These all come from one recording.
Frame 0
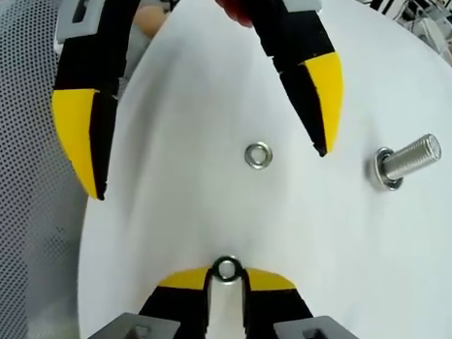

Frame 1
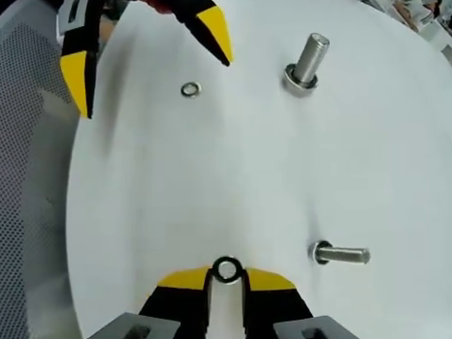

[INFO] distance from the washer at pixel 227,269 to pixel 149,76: 194 mm
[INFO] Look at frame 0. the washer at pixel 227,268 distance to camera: 119 mm
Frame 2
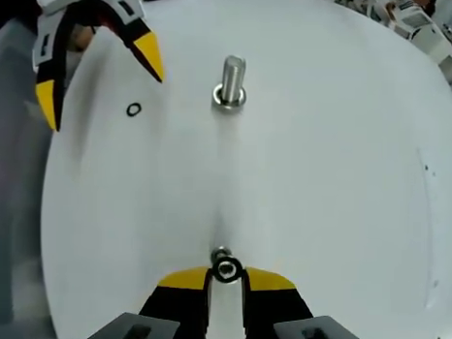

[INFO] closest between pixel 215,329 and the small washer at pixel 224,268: the small washer at pixel 224,268
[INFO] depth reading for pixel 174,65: 237 mm
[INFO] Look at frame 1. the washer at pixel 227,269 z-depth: 121 mm
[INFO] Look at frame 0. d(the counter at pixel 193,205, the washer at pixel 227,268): 47 mm
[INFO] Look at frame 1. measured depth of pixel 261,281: 87 mm
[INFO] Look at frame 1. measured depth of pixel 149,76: 191 mm
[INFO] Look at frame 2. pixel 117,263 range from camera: 165 mm
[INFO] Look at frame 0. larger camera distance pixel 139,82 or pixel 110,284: pixel 139,82
